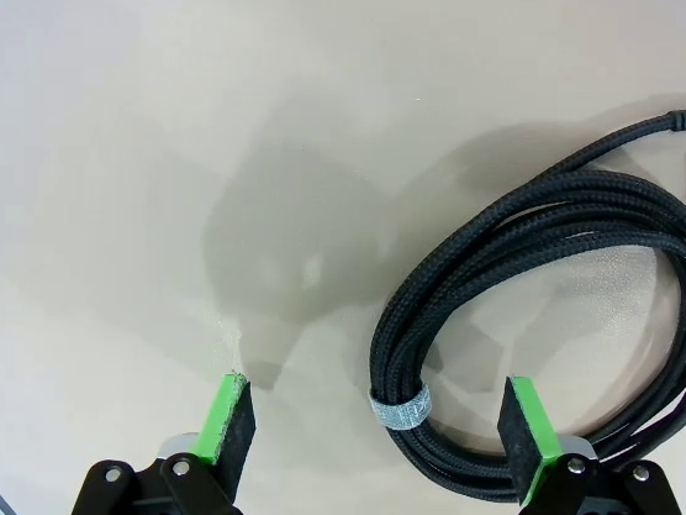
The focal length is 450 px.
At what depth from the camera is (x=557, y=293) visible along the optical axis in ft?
0.445

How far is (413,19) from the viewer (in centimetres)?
10.6

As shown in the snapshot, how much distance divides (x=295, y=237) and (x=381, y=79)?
0.171ft

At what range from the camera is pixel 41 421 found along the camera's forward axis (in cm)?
18.2

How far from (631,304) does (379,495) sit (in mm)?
133

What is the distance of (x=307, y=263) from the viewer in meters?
0.137

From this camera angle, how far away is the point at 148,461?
18.4 centimetres

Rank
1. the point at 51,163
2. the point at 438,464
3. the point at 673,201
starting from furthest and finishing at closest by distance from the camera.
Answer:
the point at 438,464
the point at 51,163
the point at 673,201

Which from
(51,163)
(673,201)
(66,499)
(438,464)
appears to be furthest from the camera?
(66,499)

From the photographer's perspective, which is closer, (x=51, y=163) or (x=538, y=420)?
(x=538, y=420)

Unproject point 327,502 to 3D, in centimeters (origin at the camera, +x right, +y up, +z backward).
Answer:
(-0.8, -11.1, -18.5)

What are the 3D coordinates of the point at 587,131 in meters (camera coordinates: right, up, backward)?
(0.071, 0.037, -0.114)

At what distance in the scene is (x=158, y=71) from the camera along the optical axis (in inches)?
4.53

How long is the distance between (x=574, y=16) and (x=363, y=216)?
0.085m

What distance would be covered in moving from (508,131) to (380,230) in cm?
4.7

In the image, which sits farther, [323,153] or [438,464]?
[438,464]

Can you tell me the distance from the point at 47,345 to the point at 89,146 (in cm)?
9.1

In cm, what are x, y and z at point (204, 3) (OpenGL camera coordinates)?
(-3.9, 7.0, -10.7)

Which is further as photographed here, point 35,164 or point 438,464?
point 438,464

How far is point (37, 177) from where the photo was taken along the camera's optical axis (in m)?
0.130

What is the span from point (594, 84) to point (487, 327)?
84mm

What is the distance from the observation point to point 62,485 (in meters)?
0.205

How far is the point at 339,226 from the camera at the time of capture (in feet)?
0.431
